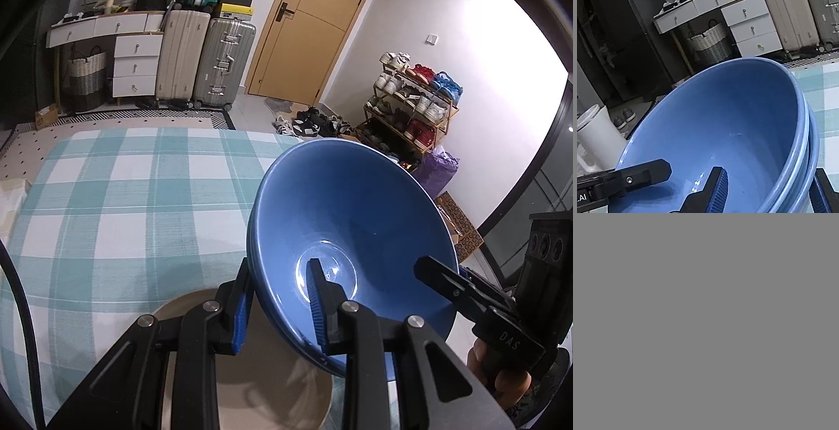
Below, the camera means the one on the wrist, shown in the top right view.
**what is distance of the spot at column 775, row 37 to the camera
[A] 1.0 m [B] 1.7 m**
[B]

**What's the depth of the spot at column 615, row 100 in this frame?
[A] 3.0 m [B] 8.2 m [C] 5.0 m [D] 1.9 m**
[A]

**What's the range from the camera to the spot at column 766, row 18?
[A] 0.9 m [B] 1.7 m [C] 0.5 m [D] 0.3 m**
[B]

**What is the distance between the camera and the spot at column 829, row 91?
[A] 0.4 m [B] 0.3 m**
[A]

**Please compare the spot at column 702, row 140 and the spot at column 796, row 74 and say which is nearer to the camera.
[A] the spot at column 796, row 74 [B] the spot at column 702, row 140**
[B]

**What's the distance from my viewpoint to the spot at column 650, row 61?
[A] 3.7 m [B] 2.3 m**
[B]

